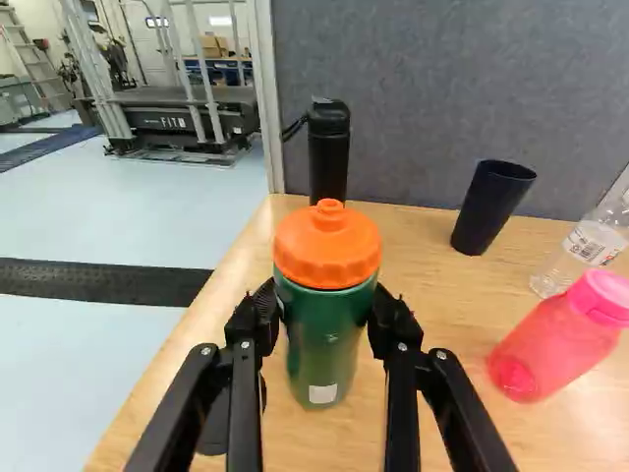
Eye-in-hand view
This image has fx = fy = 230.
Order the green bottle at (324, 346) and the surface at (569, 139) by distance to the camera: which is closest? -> green bottle at (324, 346)
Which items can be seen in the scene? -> Several bottles, a dark cup, a wooden table, a treadmill, a ladder, a grey partition and a gripper.
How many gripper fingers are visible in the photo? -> Two gripper fingers.
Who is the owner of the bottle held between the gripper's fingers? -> The photo does not show who owns that bottle.
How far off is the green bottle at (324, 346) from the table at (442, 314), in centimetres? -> 28.5
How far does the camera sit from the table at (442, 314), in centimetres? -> 36.6
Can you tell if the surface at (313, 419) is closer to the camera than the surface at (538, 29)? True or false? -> true
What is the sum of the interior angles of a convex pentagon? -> The interior angles of a convex pentagon sum to 540 degrees.
